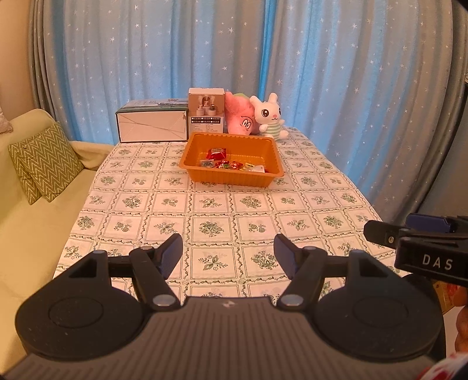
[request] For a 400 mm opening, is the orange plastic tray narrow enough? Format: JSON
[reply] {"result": true}
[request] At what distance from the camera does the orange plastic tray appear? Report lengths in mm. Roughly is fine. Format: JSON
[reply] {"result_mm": 719}
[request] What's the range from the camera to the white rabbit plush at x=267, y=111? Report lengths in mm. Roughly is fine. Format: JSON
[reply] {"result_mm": 778}
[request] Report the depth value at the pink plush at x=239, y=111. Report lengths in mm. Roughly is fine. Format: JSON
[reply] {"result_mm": 804}
